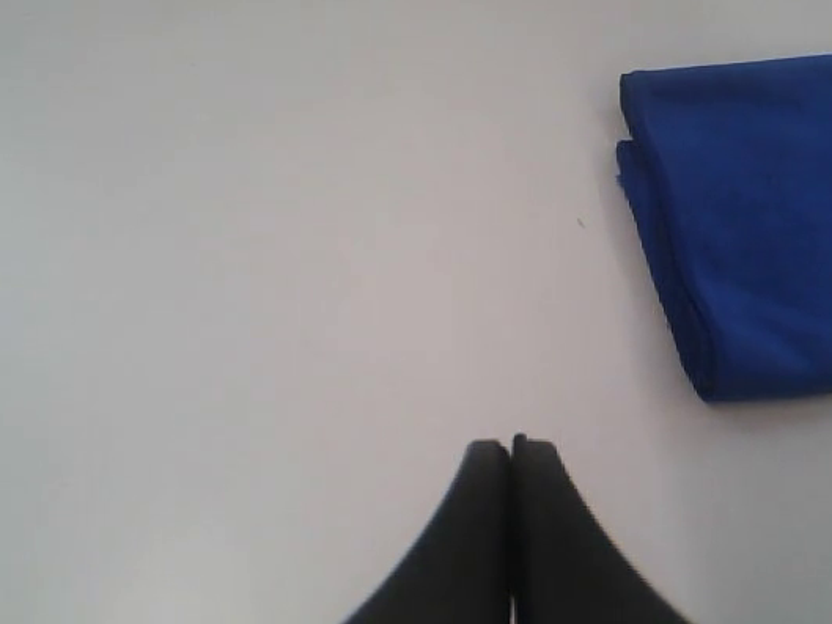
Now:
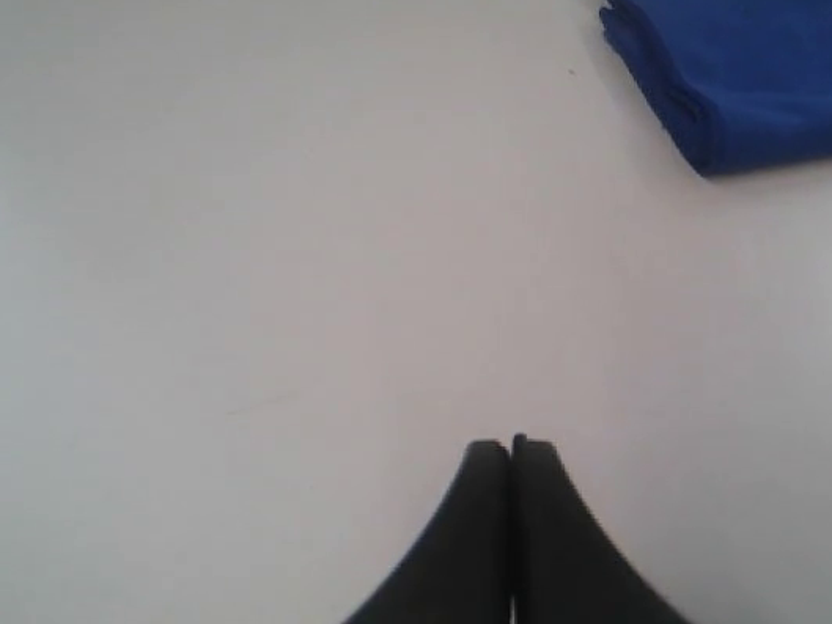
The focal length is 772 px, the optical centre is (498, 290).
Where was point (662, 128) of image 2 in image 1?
[666, 319]
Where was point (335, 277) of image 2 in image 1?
[333, 490]
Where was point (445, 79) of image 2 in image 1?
[450, 211]
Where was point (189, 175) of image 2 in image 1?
[178, 321]
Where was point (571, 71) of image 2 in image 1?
[580, 219]
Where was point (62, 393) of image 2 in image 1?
[63, 618]
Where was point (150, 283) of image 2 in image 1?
[144, 477]
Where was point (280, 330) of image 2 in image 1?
[278, 558]
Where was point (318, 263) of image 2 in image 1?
[316, 468]
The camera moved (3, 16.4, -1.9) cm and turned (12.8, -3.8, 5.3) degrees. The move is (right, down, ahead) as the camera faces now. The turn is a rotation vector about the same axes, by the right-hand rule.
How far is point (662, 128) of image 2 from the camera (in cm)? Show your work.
In image 1: (666, 319)
Lens distortion: small
With the camera's turn undone = (666, 319) rotated by (-12.8, 3.8, -5.3) degrees = (737, 479)
Parallax in y = 479 − 128 = 351 px
Pixels from centre = 479 − 290 = 189 px
Depth = (focal length × move down − pixels from centre × move ahead) / parallax = (772 × 16.4 − 189 × (-1.9)) / 351 = (12660.8 − (-359.1)) / 351 = 13019.9 / 351 = 37.1 cm
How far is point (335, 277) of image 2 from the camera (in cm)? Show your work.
In image 1: (333, 490)
Lens distortion: small
With the camera's turn undone = (333, 490) rotated by (-12.8, 3.8, -5.3) degrees = (403, 699)
Parallax in y = 699 − 277 = 422 px
Pixels from centre = 699 − 290 = 409 px
Depth = (focal length × move down − pixels from centre × move ahead) / parallax = (772 × 16.4 − 409 × (-1.9)) / 422 = (12660.8 − (-777.1)) / 422 = 13437.9 / 422 = 31.8 cm
